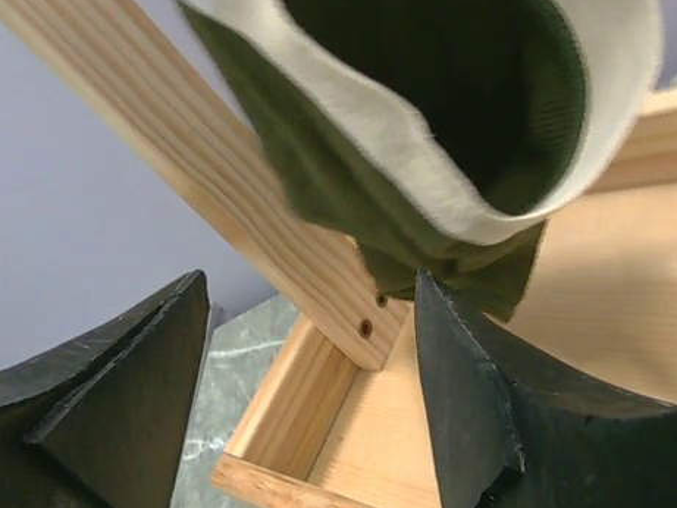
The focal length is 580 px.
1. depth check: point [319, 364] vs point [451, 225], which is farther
point [319, 364]
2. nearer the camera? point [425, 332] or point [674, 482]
point [674, 482]
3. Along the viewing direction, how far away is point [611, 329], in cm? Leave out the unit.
26.7
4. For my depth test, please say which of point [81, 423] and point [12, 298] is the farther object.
point [12, 298]
